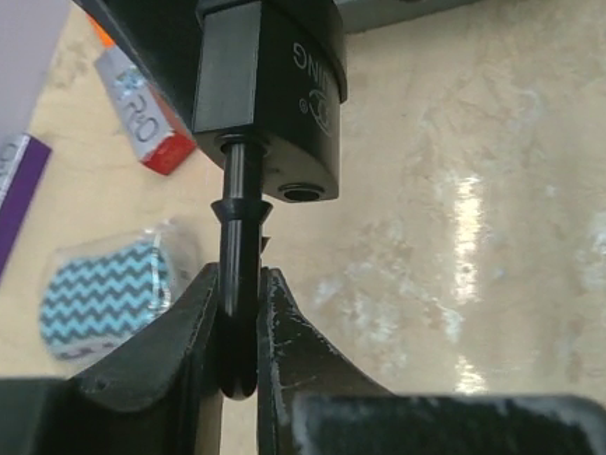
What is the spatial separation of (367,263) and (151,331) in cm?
34.6

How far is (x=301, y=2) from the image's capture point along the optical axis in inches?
4.87

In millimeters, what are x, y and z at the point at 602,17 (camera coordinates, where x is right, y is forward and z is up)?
(233, 423, 164)

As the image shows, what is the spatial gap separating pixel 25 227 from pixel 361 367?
65.1cm

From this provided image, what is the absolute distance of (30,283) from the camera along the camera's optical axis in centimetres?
59.9

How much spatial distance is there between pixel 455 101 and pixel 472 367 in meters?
0.212

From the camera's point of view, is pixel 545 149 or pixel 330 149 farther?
pixel 545 149

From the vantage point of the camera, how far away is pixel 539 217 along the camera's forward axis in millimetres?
391

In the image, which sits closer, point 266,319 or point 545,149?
point 266,319

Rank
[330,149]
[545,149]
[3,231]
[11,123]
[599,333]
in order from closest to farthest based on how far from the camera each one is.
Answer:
[330,149], [599,333], [545,149], [3,231], [11,123]

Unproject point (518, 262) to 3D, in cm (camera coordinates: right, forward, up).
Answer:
(14.8, 38.7, -2.4)

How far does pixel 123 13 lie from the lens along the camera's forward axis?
16.1 cm

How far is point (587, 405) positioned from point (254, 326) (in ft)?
0.267

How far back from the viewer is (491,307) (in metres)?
0.384

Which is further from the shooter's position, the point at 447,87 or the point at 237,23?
the point at 447,87

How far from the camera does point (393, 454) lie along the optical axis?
3.6cm

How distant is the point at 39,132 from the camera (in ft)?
2.298

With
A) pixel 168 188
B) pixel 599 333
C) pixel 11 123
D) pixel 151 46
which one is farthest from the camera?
pixel 11 123

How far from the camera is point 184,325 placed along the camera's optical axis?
10.3 cm

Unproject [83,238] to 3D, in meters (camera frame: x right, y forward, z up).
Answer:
(-0.241, 0.587, -0.012)

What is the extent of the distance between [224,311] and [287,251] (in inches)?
14.13

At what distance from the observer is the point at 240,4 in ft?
0.385

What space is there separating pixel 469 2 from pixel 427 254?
231 mm
